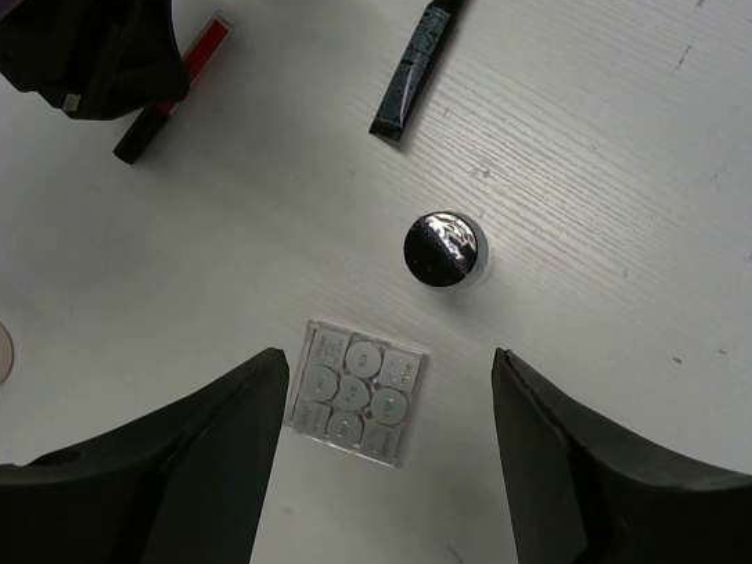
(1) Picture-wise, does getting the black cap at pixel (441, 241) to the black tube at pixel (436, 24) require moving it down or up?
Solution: up
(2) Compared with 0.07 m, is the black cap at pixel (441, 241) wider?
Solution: no
